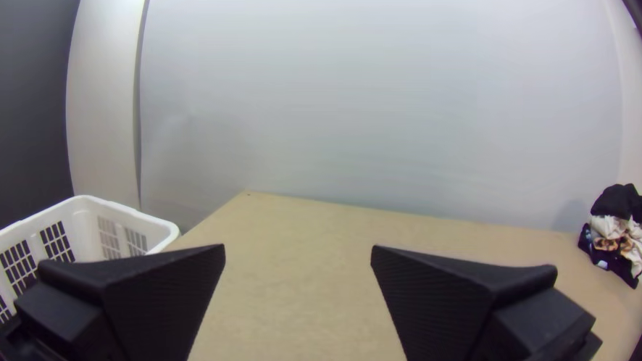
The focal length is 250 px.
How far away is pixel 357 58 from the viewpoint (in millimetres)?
502

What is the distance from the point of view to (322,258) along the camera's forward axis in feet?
0.999

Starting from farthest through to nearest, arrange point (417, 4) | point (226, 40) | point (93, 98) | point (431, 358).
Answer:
point (93, 98) → point (226, 40) → point (417, 4) → point (431, 358)

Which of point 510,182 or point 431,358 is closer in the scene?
point 431,358

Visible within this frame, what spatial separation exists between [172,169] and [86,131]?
0.478m

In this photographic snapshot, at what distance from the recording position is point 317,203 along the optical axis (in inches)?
18.19

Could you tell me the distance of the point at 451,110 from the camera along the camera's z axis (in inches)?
20.36

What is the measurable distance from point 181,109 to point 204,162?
0.161 metres

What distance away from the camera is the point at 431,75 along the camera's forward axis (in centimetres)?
49.7

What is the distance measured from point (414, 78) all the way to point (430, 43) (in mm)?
100

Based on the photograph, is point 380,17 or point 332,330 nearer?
point 332,330

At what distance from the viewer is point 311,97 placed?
53.7cm

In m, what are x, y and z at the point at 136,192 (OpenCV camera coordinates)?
(-0.596, 0.035, 0.652)

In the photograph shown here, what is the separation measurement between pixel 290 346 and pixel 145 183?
0.718 m

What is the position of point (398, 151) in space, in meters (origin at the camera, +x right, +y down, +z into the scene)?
(0.179, -0.066, 0.557)

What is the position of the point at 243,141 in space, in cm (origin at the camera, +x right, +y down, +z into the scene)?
(-18.7, -9.5, 57.9)

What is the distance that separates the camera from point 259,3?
0.466 m

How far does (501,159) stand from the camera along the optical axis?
0.532 m

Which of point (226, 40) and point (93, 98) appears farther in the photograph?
point (93, 98)

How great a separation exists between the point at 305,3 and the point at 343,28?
0.106 m

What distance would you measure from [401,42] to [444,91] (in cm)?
14.9

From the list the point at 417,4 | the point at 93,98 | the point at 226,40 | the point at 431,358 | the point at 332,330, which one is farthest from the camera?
the point at 93,98

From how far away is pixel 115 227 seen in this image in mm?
412
